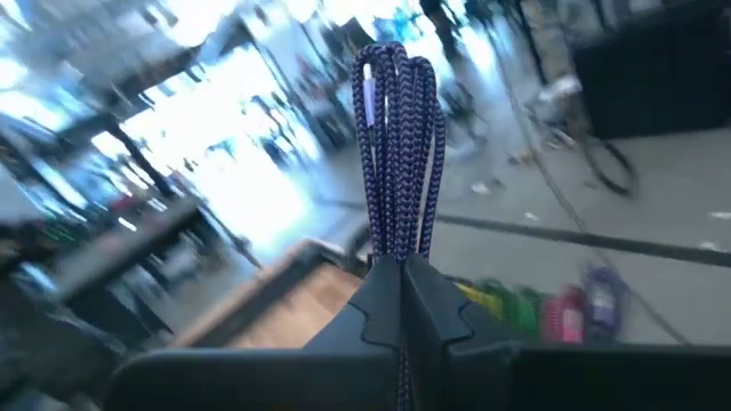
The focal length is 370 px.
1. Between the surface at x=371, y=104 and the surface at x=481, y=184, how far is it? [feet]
about 7.9 ft
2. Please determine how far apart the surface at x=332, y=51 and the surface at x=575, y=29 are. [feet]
about 8.6 ft
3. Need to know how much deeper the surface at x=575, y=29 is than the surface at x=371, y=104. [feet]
about 8.2 ft
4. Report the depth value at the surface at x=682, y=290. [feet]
about 3.9 ft
